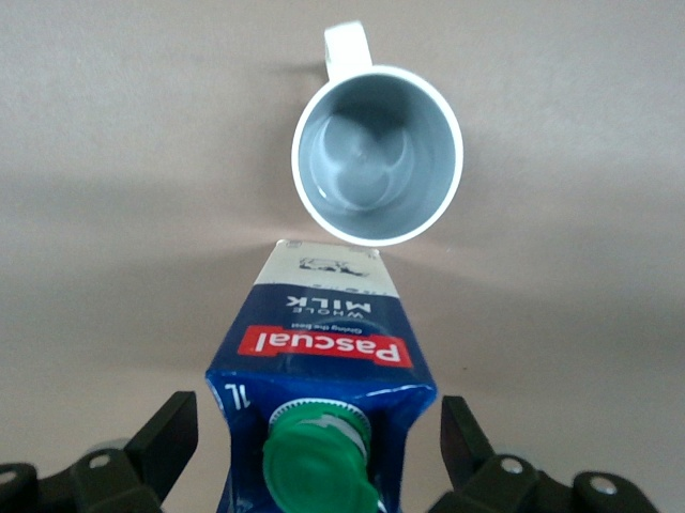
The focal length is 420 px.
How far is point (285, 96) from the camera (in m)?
0.277
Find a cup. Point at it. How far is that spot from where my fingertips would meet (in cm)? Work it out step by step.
Where the fingertips would meet: pixel (319, 417), depth: about 16.4 cm
Cup: pixel (379, 146), depth: about 28.4 cm
Ahead = object depth - fingertip depth = 28.4 - 16.4 = 12.0 cm
Right of the fingertips: about 3.3 cm
Down from the fingertips: about -14.1 cm
Total distance = sqrt(ahead^2 + right^2 + down^2) = sqrt(12.0^2 + 3.3^2 + (-14.1)^2) = 18.8 cm
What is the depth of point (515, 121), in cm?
28.5
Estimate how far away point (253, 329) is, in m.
0.151
